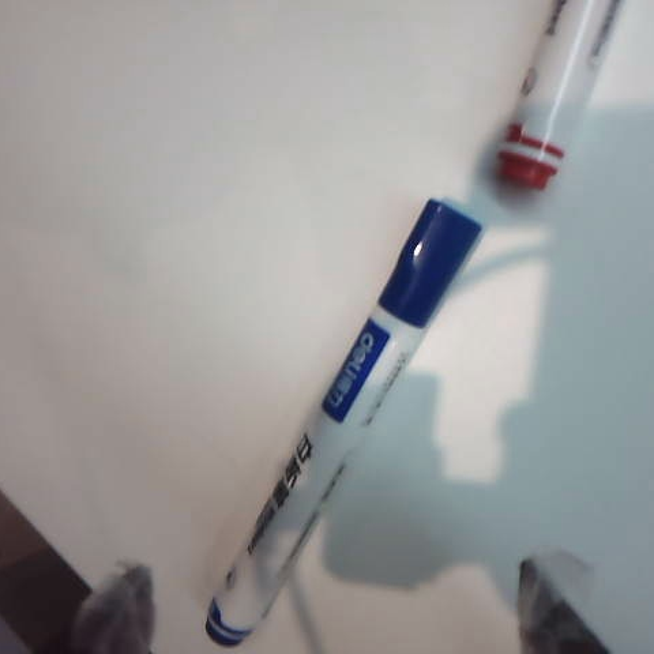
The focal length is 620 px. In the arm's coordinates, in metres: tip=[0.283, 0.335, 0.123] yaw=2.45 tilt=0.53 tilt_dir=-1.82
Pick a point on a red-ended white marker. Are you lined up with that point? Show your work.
Red-ended white marker: at (560, 75)
Where the gripper would land: (439, 435)
Error right in the picture ≈ 0.030 m
Error up in the picture ≈ 0.092 m
Picture right, in the arm's axes = (cos(yaw), sin(yaw)) = (cos(2.45), sin(2.45)) = (-0.770, 0.638)
Picture up, in the arm's axes = (-sin(yaw), cos(yaw)) = (-0.638, -0.770)
Move = error right × picture right + error up × picture up = 0.030 × (-0.770, 0.638) + 0.092 × (-0.638, -0.770) = (-0.082, -0.052) m
New position = tip + move = (0.283, 0.335) + (-0.082, -0.052) = (0.201, 0.283) m
Length of the move = √((-0.082)² + (-0.052)²) = 0.097 m
Lined up (within 0.02 m)? 0.097 ≥ 0.02, so no
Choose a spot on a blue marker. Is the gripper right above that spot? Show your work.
Blue marker: at (443, 239)
Where the gripper would land: (439, 435)
Error right in the picture ≈ 0.003 m
Error up in the picture ≈ 0.054 m
Picture right, in the arm's axes = (cos(yaw), sin(yaw)) = (cos(2.45), sin(2.45)) = (-0.770, 0.638)
Picture up, in the arm's axes = (-sin(yaw), cos(yaw)) = (-0.638, -0.770)
Move = error right × picture right + error up × picture up = 0.003 × (-0.770, 0.638) + 0.054 × (-0.638, -0.770) = (-0.037, -0.040) m
New position = tip + move = (0.283, 0.335) + (-0.037, -0.040) = (0.246, 0.295) m
Length of the move = √((-0.037)² + (-0.040)²) = 0.054 m
Lined up (within 0.02 m)? 0.054 ≥ 0.02, so no
